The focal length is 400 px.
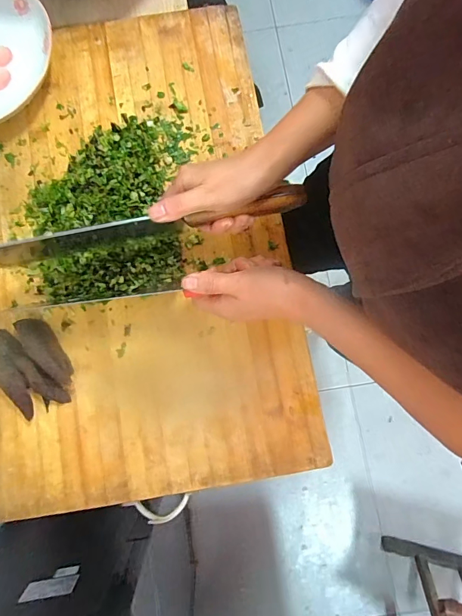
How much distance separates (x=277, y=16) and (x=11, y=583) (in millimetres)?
1551

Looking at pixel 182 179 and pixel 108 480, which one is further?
pixel 108 480

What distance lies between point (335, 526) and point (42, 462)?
97.1cm

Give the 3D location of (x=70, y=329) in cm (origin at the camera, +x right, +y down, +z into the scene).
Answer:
(-17.7, 2.3, 42.7)

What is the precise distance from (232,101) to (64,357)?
35.5cm

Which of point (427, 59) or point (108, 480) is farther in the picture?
point (108, 480)

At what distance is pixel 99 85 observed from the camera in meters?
0.454

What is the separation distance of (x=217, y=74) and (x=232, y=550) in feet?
3.713

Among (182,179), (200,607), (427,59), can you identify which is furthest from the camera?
(200,607)

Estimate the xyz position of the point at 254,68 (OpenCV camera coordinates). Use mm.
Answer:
(74, -774, 1242)

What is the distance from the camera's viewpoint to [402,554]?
1145 millimetres

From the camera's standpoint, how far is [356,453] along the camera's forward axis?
3.800ft

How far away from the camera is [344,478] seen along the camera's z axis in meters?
1.149

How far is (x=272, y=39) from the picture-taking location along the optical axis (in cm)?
123.5

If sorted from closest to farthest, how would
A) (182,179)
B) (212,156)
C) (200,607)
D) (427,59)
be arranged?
(427,59) < (182,179) < (212,156) < (200,607)

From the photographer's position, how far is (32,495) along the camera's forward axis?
1.359 ft

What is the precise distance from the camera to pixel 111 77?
458 mm

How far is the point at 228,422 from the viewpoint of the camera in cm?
43.7

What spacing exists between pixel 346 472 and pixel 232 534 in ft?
1.136

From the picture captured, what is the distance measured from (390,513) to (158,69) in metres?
1.207

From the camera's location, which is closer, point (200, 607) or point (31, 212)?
point (31, 212)

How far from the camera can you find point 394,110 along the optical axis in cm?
18.9

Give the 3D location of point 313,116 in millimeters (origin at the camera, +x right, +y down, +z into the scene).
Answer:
(63, -147, 302)
